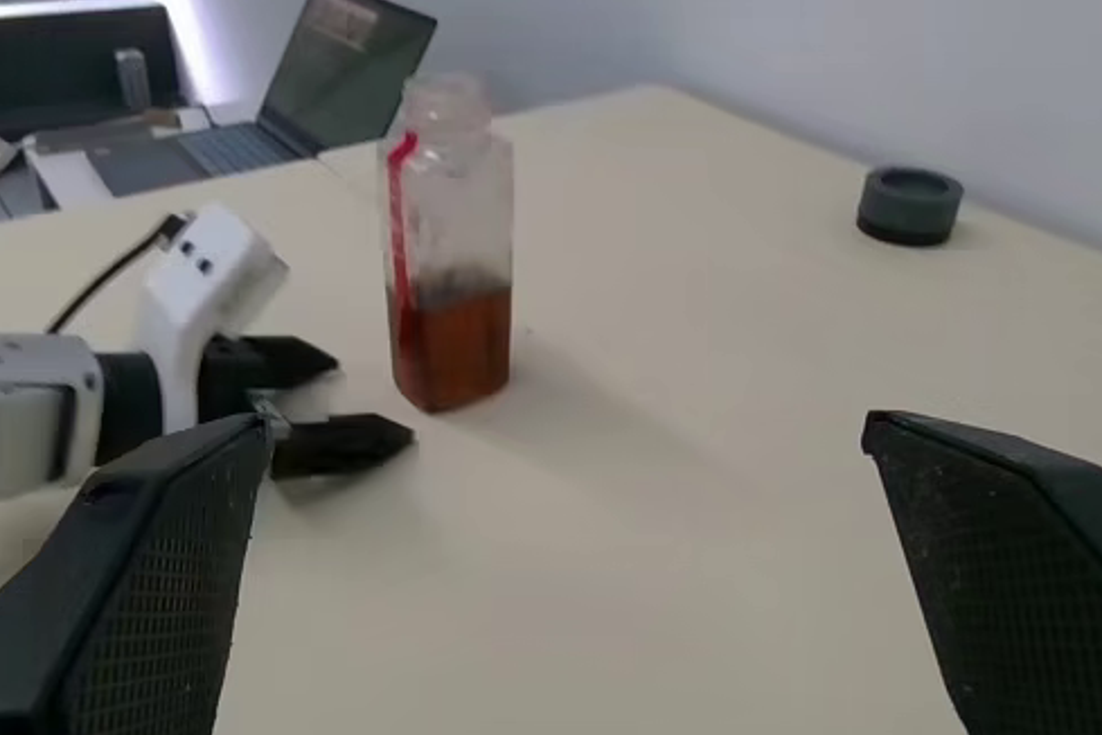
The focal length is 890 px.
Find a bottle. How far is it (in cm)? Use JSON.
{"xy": [442, 156], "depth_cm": 37.2}
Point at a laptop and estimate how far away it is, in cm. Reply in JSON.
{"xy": [359, 43], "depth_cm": 99.9}
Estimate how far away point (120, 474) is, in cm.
7.7
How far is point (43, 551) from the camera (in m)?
0.068
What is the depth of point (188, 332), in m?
0.351
